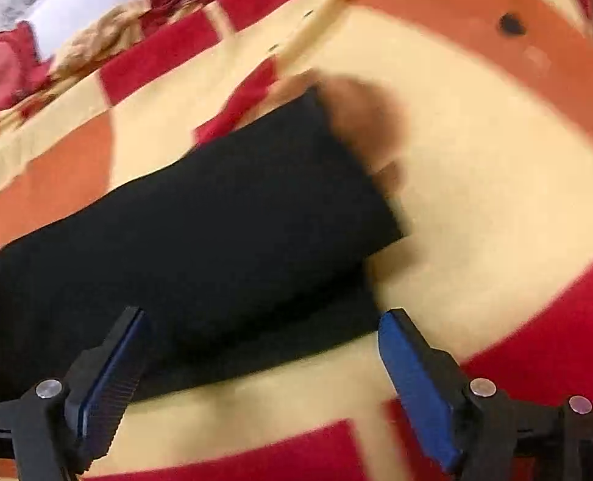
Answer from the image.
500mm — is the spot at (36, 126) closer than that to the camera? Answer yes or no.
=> yes
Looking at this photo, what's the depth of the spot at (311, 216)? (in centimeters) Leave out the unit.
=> 13.3
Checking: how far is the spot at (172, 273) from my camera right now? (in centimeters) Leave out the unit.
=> 14.5
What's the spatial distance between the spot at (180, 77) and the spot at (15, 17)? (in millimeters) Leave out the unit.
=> 967
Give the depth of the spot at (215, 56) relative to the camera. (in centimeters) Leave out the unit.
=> 29.7
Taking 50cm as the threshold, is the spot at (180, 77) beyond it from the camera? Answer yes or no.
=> no
